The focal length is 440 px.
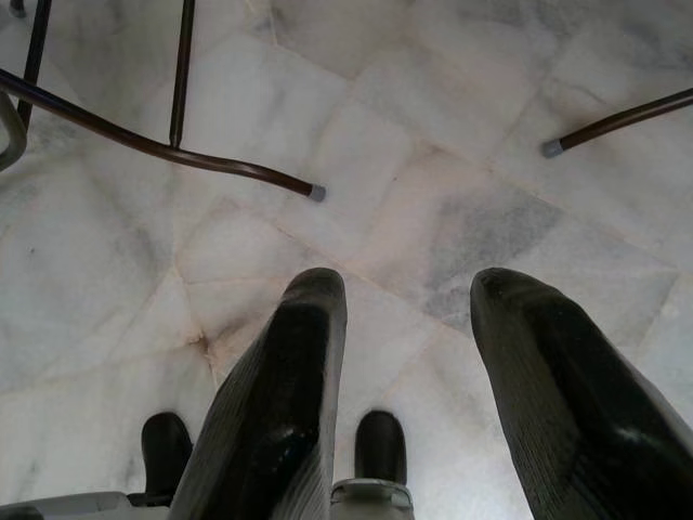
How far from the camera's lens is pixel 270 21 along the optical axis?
2.805 ft

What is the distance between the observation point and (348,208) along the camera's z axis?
72.9 cm

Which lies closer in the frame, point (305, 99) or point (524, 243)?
point (524, 243)

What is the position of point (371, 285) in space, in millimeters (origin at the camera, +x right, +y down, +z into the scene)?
(39, 46, 692)

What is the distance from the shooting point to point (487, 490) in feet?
1.966

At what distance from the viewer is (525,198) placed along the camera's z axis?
0.699m

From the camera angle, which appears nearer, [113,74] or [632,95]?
[632,95]

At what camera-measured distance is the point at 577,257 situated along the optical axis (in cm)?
66.9

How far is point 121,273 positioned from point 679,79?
3.337 feet

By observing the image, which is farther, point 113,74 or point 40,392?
point 113,74

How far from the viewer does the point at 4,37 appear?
91.6cm

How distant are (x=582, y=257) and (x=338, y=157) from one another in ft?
1.386

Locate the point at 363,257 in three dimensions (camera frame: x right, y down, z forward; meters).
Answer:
(0.026, 0.002, 0.705)

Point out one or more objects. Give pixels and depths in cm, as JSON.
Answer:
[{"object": "marble floor", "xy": [432, 129], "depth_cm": 74.9}]

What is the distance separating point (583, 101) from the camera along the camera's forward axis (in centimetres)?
74.1

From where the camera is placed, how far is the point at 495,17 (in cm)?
81.8

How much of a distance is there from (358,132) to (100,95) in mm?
528

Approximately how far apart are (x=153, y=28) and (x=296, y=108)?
36.4 cm
